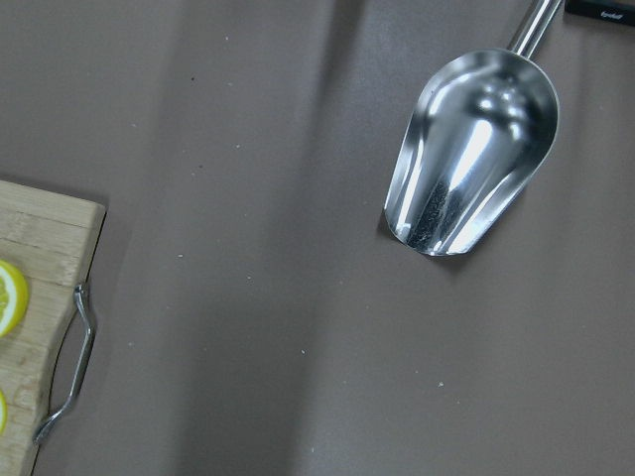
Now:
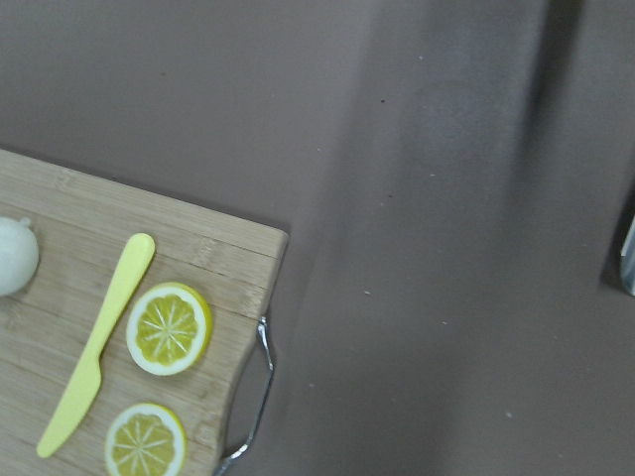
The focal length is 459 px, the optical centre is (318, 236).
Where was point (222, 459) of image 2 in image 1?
[45, 419]
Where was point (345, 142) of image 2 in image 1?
[159, 117]
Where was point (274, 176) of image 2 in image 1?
[91, 150]
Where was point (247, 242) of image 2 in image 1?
[61, 214]
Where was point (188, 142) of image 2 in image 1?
[4, 119]
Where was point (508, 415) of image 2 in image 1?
[303, 353]
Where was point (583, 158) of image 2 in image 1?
[365, 127]
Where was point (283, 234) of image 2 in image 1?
[97, 206]
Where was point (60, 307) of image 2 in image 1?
out of view
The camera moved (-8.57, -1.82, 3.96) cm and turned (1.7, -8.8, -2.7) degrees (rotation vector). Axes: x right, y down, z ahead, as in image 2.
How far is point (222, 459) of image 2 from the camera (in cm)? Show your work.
Same point in image 1: (45, 419)
Lens distortion: small
With the camera's turn undone = (45, 419) rotated by (-1.7, 8.8, 2.7) degrees = (123, 410)
Disparity in x = 123 - 222 = -99 px
Pixels from centre = 123 - 318 = -195 px
Depth = (focal length * move right - pixels from centre * move ahead) / disparity = (459 * (-8.57) - (-195) * 3.96) / (-99) = (-3933.63 - (-772.2)) / (-99) = -3161.43 / (-99) = 31.9 cm
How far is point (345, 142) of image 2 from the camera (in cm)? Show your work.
Same point in image 1: (159, 117)
Lens distortion: small
With the camera's turn undone = (159, 117) rotated by (-1.7, 8.8, 2.7) degrees = (240, 130)
Disparity in x = 240 - 345 = -105 px
Pixels from centre = 240 - 318 = -78 px
Depth = (focal length * move right - pixels from centre * move ahead) / disparity = (459 * (-8.57) - (-78) * 3.96) / (-105) = (-3933.63 - (-308.88)) / (-105) = -3624.75 / (-105) = 34.5 cm
